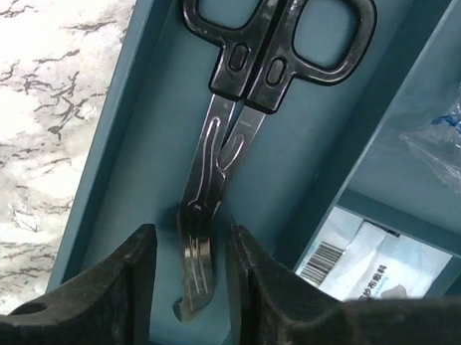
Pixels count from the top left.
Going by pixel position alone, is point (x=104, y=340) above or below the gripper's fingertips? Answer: Below.
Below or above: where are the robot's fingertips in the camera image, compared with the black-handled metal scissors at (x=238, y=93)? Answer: Below.
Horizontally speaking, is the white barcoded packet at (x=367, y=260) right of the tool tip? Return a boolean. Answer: True
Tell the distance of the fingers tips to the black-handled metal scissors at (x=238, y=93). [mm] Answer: 54 millimetres.
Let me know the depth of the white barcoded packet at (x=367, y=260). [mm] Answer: 156 millimetres.
